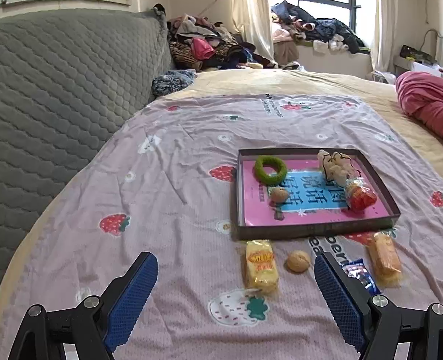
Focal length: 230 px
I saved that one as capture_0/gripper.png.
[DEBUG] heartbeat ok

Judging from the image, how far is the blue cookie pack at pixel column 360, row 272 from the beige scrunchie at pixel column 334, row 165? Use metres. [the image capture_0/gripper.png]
about 0.243 metres
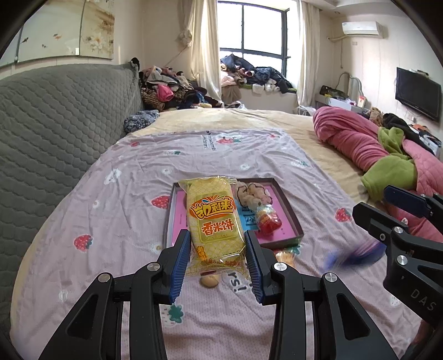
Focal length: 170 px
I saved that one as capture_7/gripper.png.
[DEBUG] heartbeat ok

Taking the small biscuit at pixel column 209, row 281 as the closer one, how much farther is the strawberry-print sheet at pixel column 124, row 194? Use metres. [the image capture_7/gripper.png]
about 0.208 metres
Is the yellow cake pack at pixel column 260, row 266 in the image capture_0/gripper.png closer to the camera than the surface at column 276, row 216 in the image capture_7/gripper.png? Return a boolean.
true
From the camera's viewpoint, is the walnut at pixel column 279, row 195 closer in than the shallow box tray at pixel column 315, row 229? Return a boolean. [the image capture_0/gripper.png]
false
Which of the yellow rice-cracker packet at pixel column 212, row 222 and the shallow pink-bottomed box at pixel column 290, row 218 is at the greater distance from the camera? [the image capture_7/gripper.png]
the shallow pink-bottomed box
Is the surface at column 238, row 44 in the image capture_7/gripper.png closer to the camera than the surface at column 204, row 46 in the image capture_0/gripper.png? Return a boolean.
false
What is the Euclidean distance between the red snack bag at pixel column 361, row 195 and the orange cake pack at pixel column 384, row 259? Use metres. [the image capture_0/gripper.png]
about 0.130 metres
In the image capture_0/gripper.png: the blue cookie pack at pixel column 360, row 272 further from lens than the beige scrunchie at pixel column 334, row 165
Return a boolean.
false
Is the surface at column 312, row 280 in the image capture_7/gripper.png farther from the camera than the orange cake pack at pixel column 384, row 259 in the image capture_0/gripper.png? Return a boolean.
false
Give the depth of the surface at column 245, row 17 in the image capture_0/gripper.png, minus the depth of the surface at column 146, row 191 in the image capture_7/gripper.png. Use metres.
1.539 metres
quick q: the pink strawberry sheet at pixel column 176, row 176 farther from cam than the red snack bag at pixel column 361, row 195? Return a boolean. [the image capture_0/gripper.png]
true
